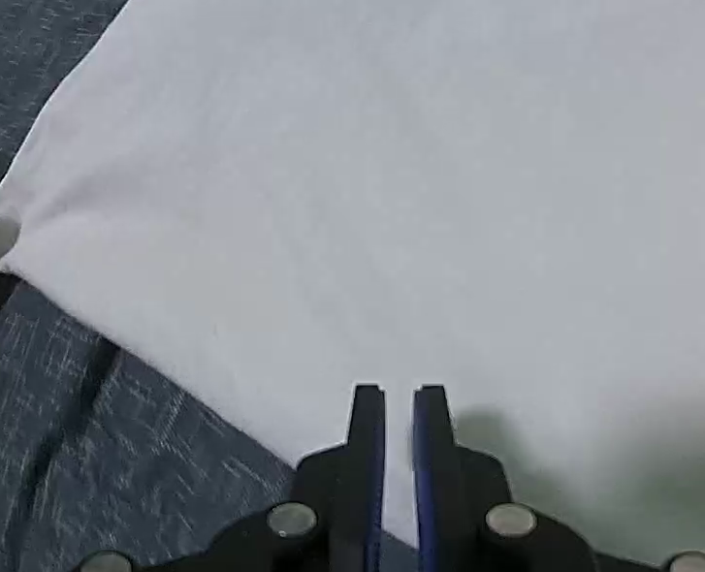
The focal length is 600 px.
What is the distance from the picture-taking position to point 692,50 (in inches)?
5.65

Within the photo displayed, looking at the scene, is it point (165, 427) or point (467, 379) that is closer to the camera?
point (467, 379)

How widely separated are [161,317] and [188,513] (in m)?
0.066

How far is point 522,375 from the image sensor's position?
14.6 cm

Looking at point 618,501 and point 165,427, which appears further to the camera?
point 165,427

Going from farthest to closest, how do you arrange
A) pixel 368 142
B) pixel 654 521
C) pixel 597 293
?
pixel 368 142
pixel 597 293
pixel 654 521

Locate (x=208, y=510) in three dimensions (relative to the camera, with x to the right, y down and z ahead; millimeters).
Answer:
(-45, 69, 173)

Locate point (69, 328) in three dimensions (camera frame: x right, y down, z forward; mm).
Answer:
(-112, 18, 220)

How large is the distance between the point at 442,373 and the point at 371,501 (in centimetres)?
6.9

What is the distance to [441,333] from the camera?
6.21 inches

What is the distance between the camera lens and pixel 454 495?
0.090 meters

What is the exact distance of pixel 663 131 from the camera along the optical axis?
14.4cm

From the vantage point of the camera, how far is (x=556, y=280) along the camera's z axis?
14.9cm

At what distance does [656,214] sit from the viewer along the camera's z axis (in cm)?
14.1

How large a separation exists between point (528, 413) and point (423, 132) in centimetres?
8.8

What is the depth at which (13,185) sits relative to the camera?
0.258 m

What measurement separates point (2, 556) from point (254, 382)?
0.151 meters

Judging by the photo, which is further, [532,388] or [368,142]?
[368,142]

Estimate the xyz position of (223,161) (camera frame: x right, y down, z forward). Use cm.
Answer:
(-4.6, -4.4, 20.6)

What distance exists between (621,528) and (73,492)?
0.599 ft

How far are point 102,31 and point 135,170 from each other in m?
0.111

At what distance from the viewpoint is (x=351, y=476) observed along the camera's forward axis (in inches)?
3.75

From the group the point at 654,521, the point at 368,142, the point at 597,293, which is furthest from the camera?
the point at 368,142
